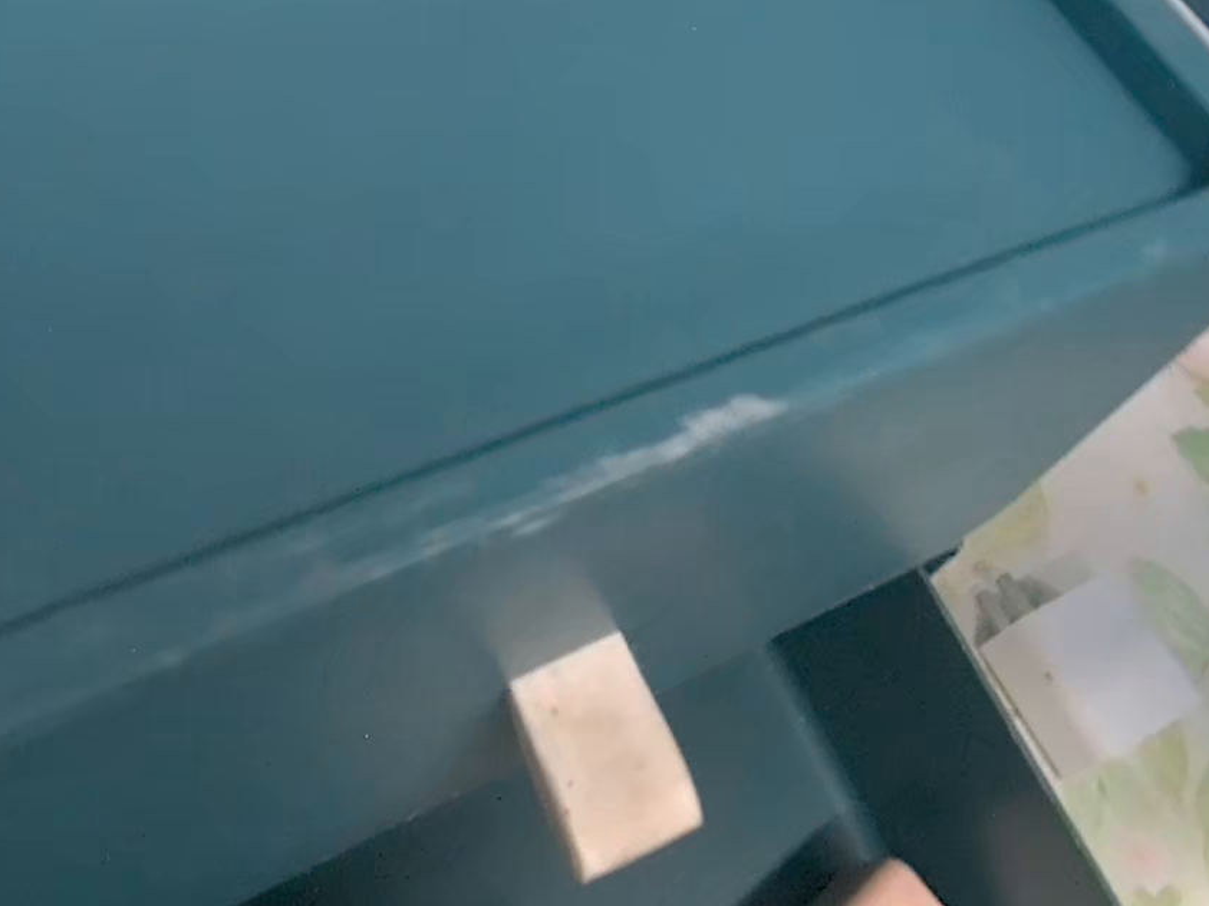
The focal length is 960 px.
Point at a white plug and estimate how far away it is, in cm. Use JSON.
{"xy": [1116, 661], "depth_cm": 32.0}
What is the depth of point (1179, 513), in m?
0.391
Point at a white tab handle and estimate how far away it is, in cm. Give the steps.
Location: (605, 753)
Opposite edges: (538, 784), (668, 728)
Apparent span = sqrt((668 - 538)^2 + (784 - 728)^2) = 142 px
Physical span: about 1.6 cm
Depth = focal length * physical span / apparent span = 960 * 1.6 / 142 = 10.8 cm
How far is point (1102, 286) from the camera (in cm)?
9.4
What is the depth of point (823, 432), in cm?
9.1
